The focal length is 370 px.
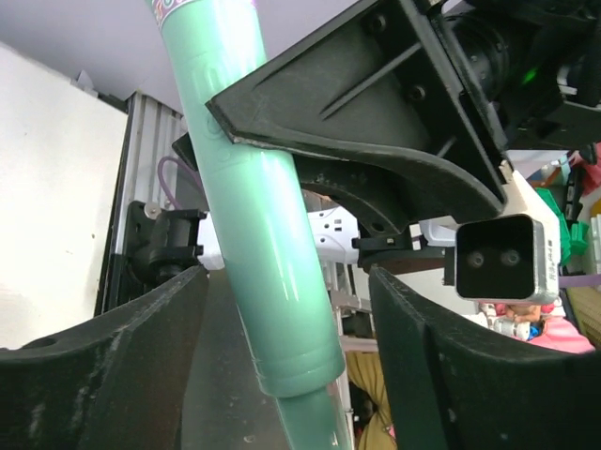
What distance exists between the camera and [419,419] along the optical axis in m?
0.083

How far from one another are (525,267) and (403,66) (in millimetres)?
107

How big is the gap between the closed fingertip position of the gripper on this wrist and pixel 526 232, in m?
0.114

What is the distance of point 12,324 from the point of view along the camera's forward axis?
0.399 meters

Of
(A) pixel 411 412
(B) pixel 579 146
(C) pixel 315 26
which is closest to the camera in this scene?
(A) pixel 411 412

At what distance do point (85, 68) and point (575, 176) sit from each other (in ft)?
7.228

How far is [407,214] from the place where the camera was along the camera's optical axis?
0.644 feet

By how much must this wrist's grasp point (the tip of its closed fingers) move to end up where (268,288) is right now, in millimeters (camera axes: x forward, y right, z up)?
(-34, -5, 0)

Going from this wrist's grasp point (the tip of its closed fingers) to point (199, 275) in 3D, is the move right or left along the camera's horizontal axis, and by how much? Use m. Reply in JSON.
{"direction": "left", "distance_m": 0.032}

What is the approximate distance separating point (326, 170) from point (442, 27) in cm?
7.2

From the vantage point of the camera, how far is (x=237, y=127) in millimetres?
106

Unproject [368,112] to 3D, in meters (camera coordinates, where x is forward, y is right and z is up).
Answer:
(0.131, 0.023, 0.042)

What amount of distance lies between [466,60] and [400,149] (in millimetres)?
51

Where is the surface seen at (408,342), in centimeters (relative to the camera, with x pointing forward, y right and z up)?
(9.0, 2.6, -2.8)

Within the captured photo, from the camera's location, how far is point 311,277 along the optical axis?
0.119 m

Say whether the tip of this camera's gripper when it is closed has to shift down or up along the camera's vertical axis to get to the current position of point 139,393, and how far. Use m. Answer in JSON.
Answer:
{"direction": "down", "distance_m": 0.020}

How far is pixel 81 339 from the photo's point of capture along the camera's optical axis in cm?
7.6

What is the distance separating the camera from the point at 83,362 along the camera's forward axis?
65 mm

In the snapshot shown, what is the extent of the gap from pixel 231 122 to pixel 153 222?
512 mm

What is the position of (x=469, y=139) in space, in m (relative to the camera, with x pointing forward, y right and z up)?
(0.139, 0.063, 0.034)

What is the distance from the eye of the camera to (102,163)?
1.764ft

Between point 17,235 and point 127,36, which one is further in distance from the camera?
point 127,36

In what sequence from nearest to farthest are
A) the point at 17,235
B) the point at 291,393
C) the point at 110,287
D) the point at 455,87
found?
the point at 291,393
the point at 455,87
the point at 17,235
the point at 110,287

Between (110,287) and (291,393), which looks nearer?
(291,393)

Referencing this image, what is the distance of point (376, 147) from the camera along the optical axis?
12.7cm

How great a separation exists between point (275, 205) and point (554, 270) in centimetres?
14.4

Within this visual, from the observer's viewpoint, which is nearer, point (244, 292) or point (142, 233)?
point (244, 292)
